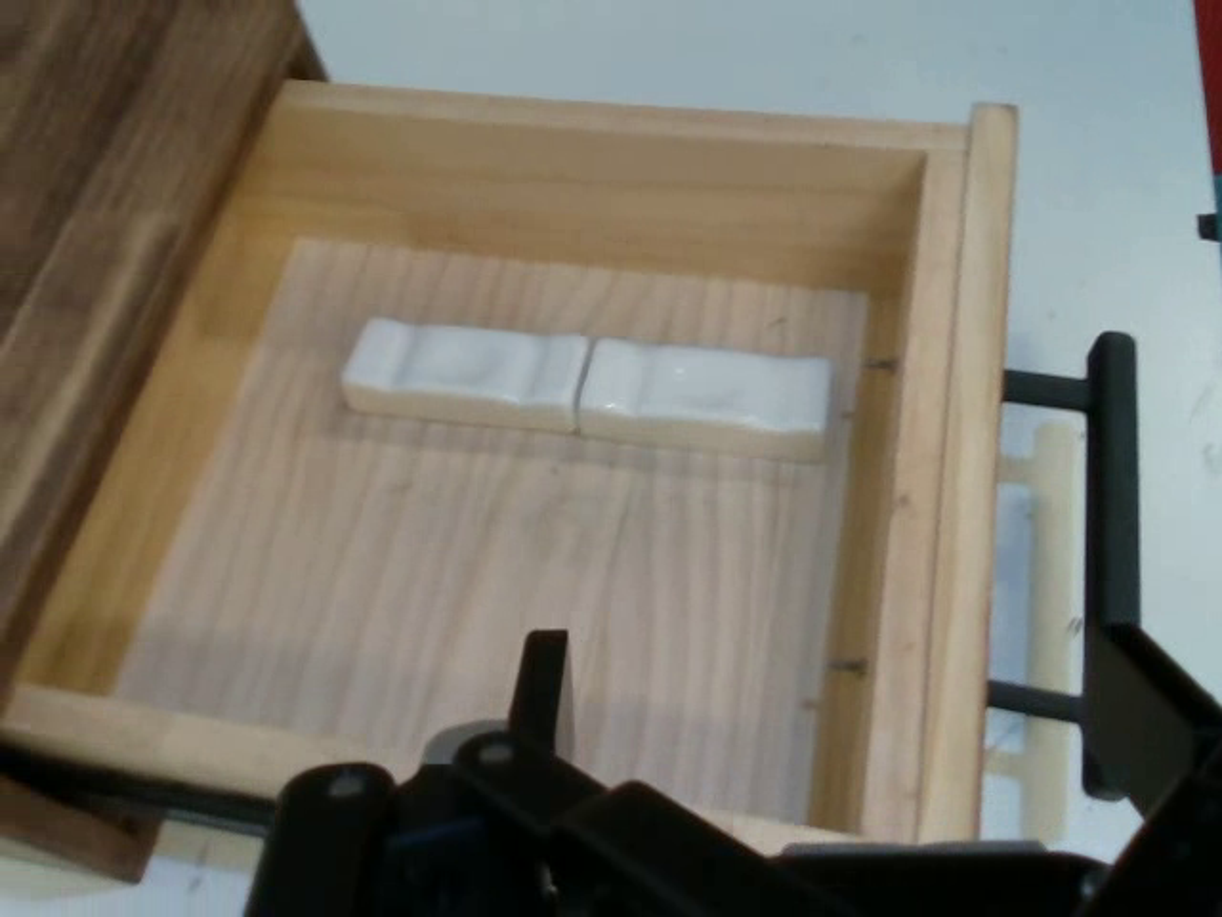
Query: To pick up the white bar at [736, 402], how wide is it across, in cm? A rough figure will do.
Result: Roughly 4 cm.
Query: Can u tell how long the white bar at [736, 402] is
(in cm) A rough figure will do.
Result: Roughly 10 cm.
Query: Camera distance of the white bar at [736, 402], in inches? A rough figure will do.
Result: Roughly 19 in.
